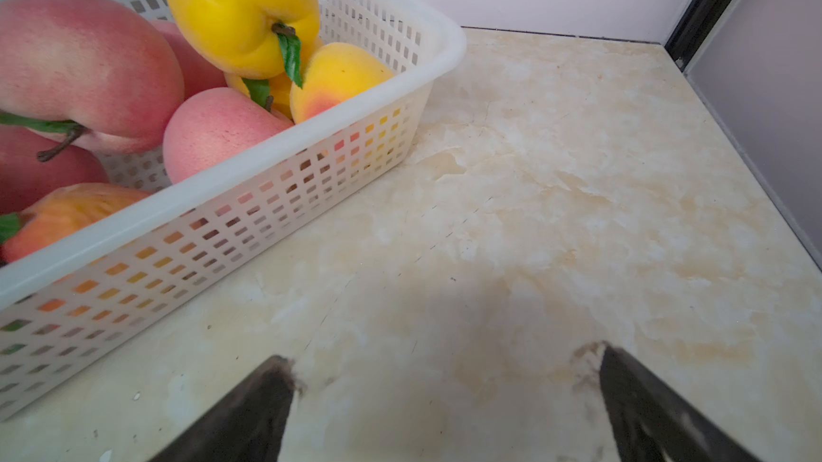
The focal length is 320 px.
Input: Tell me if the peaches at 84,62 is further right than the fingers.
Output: No
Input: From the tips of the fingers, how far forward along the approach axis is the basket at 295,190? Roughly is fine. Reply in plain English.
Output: It's 0.10 m.
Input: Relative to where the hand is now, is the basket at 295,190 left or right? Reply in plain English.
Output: I'd say left.
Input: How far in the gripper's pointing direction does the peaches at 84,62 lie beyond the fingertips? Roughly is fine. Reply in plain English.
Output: 0.10 m ahead.
